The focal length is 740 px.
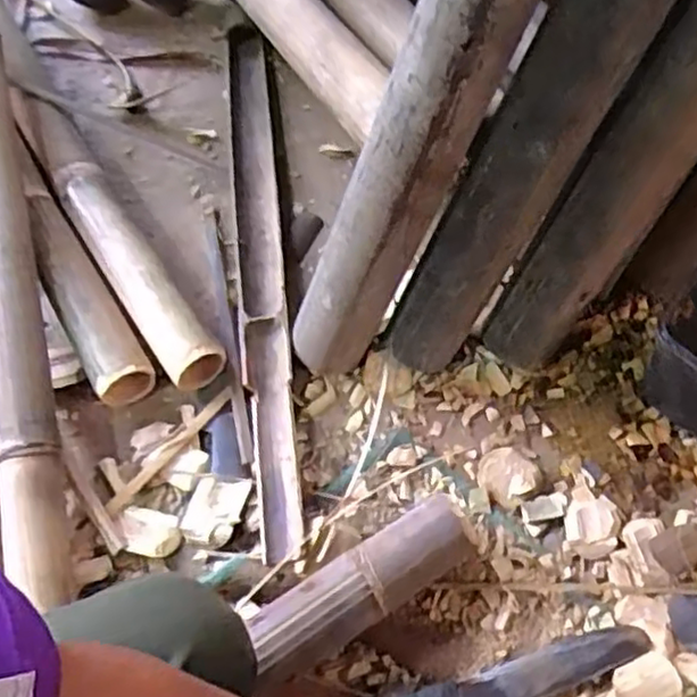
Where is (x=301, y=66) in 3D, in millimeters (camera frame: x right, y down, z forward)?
(-37, -232, 605)

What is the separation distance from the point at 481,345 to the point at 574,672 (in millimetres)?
291

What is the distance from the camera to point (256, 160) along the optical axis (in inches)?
32.26

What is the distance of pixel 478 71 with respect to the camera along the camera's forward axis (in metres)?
0.465

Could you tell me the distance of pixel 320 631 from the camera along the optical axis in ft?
1.829

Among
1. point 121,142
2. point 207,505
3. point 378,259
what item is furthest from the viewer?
point 121,142

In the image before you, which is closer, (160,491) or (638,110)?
(638,110)

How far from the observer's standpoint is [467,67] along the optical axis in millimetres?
459

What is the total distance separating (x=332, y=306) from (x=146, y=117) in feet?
1.328

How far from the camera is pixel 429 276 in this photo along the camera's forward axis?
62.5 centimetres

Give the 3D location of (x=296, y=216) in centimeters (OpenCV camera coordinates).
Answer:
(-5.5, -14.4, 81.3)

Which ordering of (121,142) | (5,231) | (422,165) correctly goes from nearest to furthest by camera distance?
1. (422,165)
2. (5,231)
3. (121,142)

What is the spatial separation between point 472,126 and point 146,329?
0.354 metres

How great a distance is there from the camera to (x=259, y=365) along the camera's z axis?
0.696 metres

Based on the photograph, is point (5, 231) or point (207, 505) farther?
point (5, 231)

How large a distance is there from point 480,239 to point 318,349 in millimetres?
191

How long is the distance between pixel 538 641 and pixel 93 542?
366 millimetres

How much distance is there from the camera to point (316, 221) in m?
0.806

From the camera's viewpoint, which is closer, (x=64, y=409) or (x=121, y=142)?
(x=64, y=409)

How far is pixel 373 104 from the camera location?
21.39 inches

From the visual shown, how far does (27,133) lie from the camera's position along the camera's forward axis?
82.7 centimetres

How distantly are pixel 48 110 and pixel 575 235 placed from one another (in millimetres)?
578

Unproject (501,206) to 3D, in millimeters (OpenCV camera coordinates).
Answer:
(116, -108, 543)
